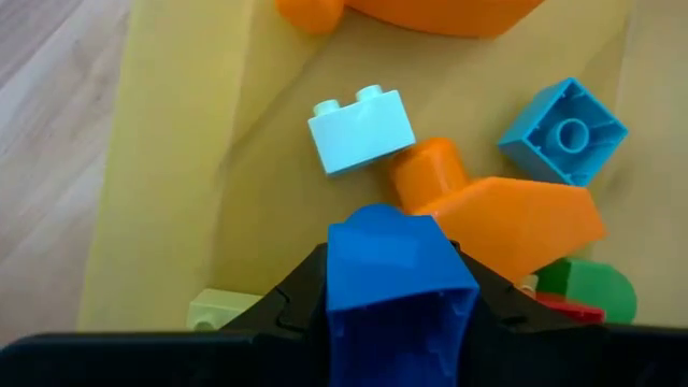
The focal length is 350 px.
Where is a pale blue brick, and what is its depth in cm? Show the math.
Position in the image: (363, 129)
Endpoints: (314, 143), (405, 112)
Span in the image = √((405 - 314)² + (143 - 112)²) = 96 px
Physical span ≈ 3.3 cm
Distance = focal length · physical span / span in the image = 350 · 3.3 / 96 = 12.0 cm
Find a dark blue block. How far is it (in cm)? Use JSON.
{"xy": [396, 274], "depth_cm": 8.1}
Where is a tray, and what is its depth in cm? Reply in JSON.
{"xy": [172, 183], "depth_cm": 14.6}
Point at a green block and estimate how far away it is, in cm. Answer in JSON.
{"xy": [586, 290], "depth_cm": 12.5}
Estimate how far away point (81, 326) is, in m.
0.14
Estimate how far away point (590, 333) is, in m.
0.04
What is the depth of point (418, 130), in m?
0.15
